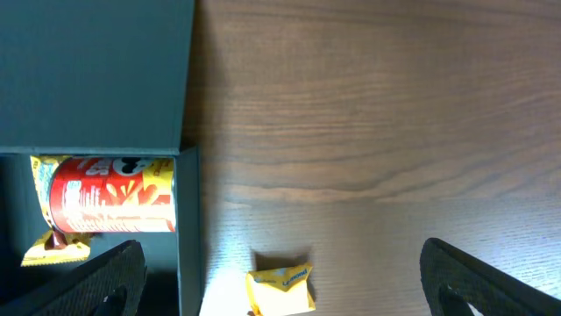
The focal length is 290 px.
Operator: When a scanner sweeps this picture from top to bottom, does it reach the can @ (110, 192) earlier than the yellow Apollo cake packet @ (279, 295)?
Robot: yes
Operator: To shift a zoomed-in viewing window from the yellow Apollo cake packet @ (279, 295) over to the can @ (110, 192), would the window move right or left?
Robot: left
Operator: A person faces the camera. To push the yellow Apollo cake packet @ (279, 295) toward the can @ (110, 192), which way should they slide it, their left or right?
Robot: right
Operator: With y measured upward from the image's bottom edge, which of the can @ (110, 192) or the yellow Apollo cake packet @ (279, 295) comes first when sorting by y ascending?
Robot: the yellow Apollo cake packet
